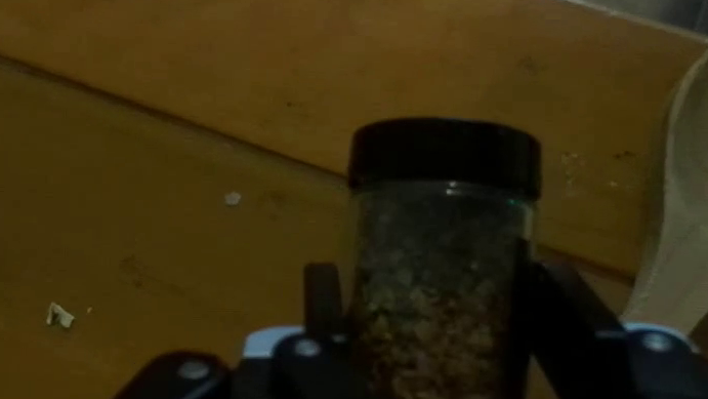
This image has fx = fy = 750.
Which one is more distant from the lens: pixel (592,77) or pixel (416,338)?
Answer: pixel (592,77)
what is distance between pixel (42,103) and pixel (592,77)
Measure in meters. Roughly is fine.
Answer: 0.17
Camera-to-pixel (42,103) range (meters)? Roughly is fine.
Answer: 0.23
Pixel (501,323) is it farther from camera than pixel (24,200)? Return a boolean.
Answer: False
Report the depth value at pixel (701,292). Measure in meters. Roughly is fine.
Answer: 0.20
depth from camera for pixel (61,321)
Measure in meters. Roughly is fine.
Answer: 0.21
